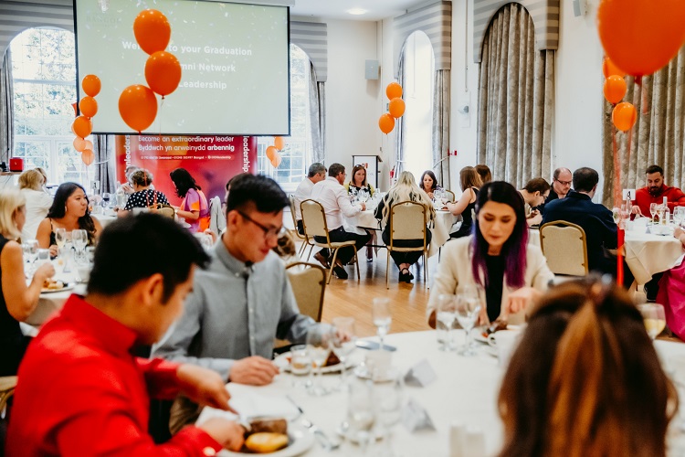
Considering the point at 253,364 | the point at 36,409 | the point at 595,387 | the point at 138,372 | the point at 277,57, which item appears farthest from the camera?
the point at 277,57

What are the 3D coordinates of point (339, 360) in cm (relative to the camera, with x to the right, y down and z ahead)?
(-1, 39, 193)

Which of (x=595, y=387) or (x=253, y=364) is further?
(x=253, y=364)

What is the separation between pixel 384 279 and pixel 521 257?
15.9ft

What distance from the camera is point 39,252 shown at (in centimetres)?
377

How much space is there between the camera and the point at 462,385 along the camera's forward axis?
1.87m

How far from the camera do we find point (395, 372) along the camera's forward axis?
1.74m

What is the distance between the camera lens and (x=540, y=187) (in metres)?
6.52

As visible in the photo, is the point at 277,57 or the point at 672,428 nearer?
the point at 672,428

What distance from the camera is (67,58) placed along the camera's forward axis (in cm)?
1080

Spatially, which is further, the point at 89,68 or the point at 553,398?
the point at 89,68

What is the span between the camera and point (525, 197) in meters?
6.49

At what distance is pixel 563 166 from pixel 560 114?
677 mm

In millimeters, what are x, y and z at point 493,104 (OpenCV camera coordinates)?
(2192, -1795, 9500)

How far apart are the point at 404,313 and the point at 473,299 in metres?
3.85

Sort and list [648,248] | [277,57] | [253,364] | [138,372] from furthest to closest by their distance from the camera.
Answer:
1. [277,57]
2. [648,248]
3. [253,364]
4. [138,372]

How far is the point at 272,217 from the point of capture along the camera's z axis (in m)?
2.18

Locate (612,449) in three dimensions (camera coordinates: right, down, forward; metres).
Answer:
(0.32, 0.26, 0.77)

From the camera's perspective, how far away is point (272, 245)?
2.18 meters

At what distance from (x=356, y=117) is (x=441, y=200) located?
4769mm

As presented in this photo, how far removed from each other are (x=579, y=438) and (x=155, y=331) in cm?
94

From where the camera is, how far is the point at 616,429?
2.53 feet

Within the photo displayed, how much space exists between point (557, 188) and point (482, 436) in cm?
620
